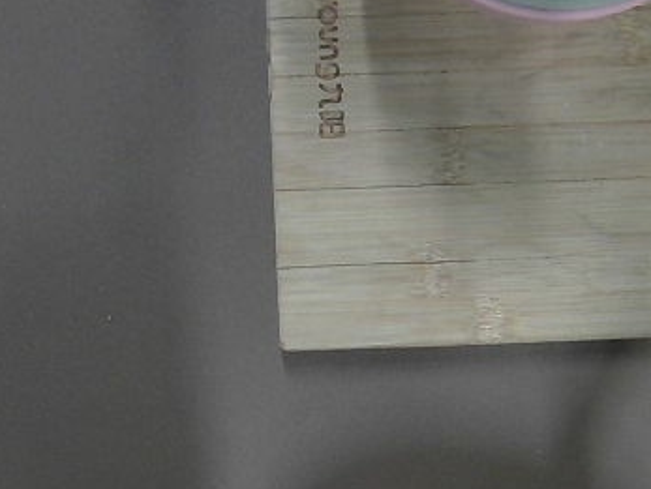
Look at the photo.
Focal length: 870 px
Between the wooden board at column 567, row 182 and the spot at column 327, row 165, the distance is 9.6 cm.
The direct distance between the spot at column 196, row 429 and the spot at column 44, row 246 works out to 9.8 cm.
By my estimate, the wooden board at column 567, row 182 is 34.8 cm from the camera.
